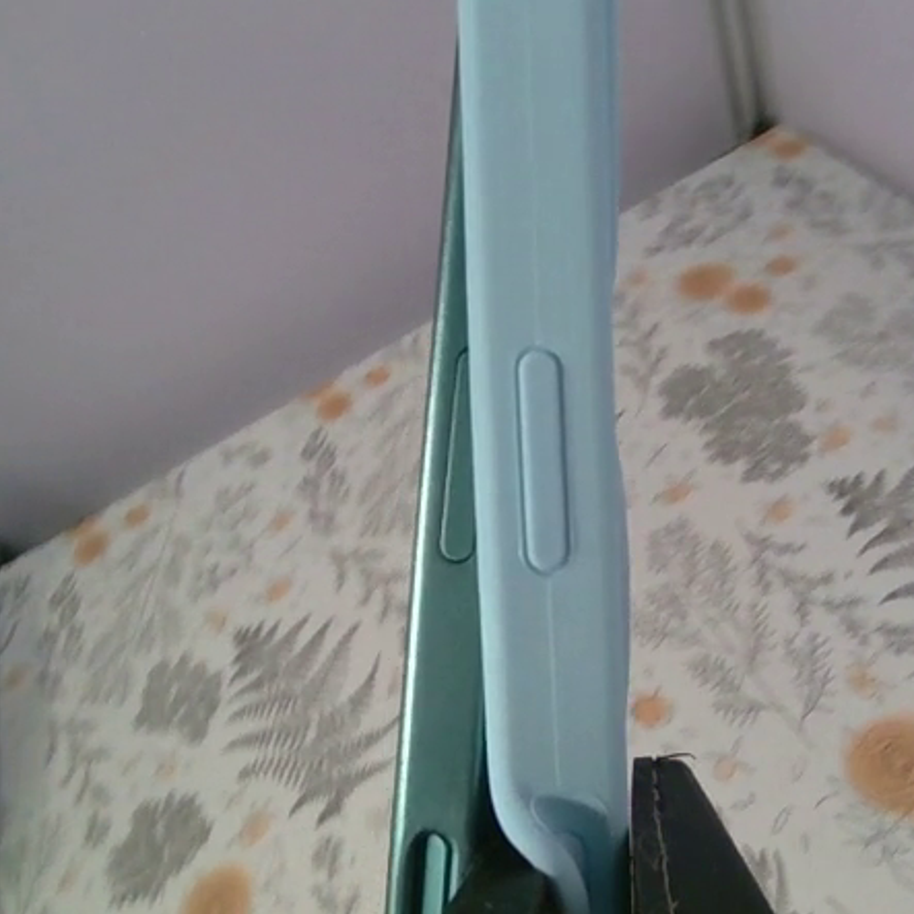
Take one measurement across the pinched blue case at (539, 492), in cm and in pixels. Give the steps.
Actual size: about 1.1 cm
Opposite edges: (474, 494), (621, 491)
Apparent size = sqrt((621 - 474)^2 + (494 - 491)^2) = 147 px
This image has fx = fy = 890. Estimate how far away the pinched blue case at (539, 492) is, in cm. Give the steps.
Distance = focal length * actual size / apparent size = 890 * 1.1 / 147 = 6.7 cm
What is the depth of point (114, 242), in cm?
60.9
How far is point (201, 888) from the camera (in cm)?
45.0
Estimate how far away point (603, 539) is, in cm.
6.9
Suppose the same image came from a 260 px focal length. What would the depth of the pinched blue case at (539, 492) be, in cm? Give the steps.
Distance = focal length * actual size / apparent size = 260 * 1.1 / 147 = 1.9 cm
